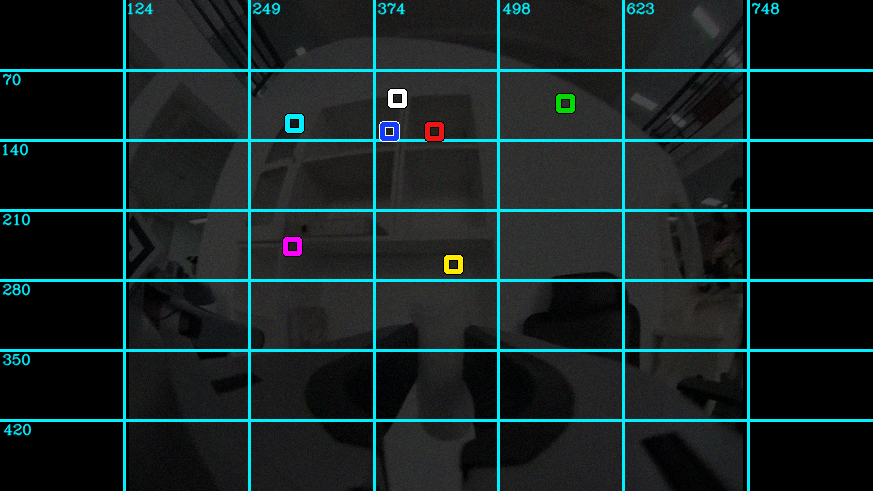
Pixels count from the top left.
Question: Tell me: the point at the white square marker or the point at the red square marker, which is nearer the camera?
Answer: the point at the white square marker

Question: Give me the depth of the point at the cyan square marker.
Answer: about 66.7 cm

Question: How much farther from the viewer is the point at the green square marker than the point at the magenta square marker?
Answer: about 35.5 cm

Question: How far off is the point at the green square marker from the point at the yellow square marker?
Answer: about 136.8 cm

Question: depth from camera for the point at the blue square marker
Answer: about 85.9 cm

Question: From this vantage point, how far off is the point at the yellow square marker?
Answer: about 75.0 cm

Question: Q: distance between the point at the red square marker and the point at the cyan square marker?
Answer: about 69.8 cm

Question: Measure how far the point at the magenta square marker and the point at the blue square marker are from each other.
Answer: about 70.8 cm

